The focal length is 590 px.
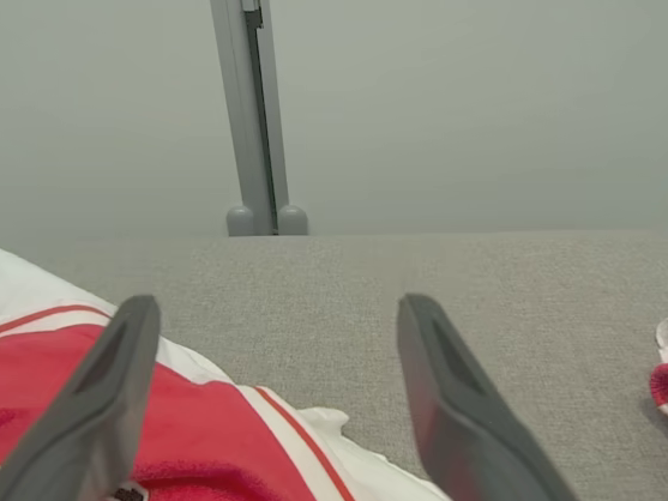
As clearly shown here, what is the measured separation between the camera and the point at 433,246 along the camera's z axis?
0.448 metres

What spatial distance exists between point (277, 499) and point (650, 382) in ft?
0.630

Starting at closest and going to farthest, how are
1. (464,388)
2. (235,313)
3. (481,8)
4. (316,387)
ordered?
(464,388) < (316,387) < (235,313) < (481,8)

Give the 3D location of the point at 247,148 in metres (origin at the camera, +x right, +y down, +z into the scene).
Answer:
(-0.116, -0.135, 0.762)

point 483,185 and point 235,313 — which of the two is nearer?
point 235,313

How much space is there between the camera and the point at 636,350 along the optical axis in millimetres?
330

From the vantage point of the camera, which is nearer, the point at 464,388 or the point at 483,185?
the point at 464,388

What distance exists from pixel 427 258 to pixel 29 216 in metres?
0.655

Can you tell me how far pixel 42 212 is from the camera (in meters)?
0.823

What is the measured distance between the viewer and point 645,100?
2.285 ft

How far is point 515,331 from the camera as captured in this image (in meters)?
0.346

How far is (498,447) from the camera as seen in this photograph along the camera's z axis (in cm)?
7.7

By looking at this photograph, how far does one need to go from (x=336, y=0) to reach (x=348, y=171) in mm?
206

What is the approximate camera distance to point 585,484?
25.6cm

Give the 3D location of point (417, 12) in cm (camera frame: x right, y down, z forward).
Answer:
(8.9, -26.3, 66.4)

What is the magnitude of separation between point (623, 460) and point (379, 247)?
222 millimetres

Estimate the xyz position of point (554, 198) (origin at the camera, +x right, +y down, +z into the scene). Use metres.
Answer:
(0.268, -0.065, 0.762)

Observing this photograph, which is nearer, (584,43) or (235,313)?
(235,313)

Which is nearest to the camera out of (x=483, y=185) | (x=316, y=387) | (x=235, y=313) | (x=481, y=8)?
(x=316, y=387)

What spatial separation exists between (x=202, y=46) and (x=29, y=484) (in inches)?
27.70

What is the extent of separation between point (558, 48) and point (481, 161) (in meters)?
0.147

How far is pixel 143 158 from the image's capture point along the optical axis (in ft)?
2.536

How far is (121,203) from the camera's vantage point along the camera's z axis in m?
0.809
